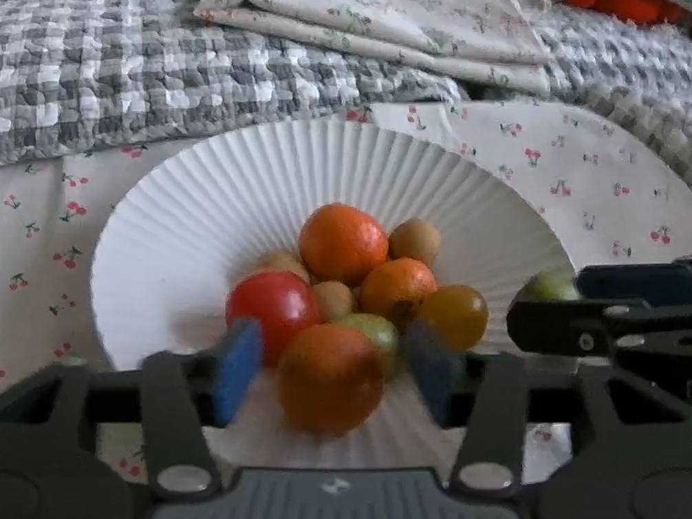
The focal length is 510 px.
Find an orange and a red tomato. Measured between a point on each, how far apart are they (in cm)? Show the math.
Orange: pixel (331, 385), depth ≈ 14.8 cm
Red tomato: pixel (273, 306), depth ≈ 18.7 cm
Difference across the image ≈ 2.8 cm
Depth difference = 18.7 − 14.8 = 3.9 cm
Distance = √(difference across the image² + depth difference²) = √(2.8² + 3.9²) = 4.8 cm
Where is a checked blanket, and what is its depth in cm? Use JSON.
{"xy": [32, 69], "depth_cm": 31.2}
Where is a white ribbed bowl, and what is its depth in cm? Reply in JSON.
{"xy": [177, 241], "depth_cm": 23.1}
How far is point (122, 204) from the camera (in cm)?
22.4
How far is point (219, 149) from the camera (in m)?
0.27
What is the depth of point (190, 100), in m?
0.33
